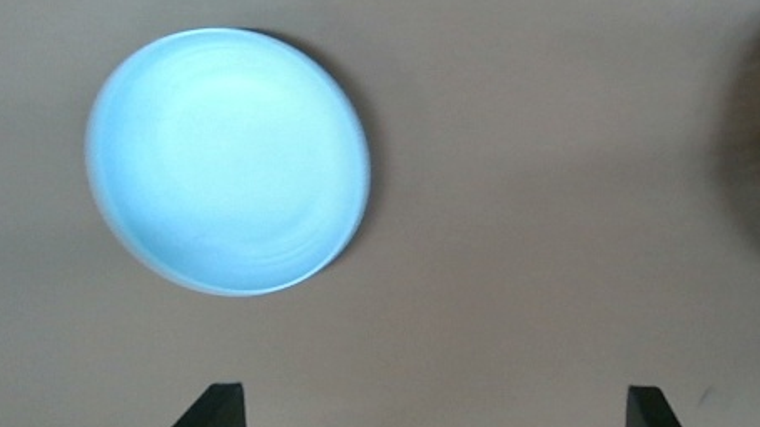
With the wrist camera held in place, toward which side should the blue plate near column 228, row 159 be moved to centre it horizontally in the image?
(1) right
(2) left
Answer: 1
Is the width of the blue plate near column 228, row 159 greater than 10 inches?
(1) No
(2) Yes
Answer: 1
